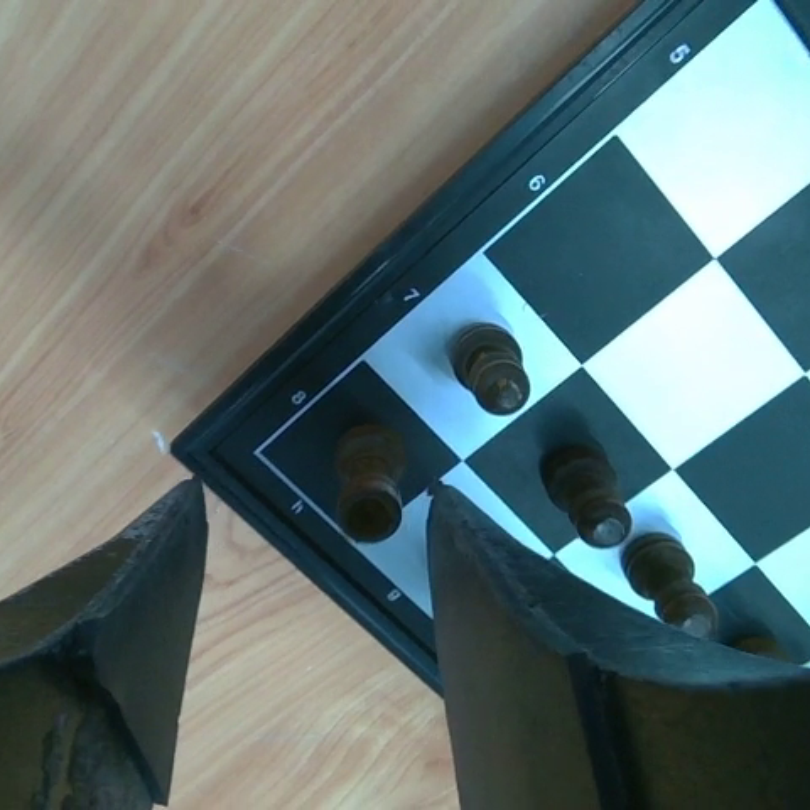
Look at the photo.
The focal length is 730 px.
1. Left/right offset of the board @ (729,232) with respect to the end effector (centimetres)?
right 8.8 centimetres
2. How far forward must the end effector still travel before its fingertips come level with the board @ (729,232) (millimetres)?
47 millimetres
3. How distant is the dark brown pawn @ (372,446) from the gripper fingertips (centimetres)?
2.6 centimetres
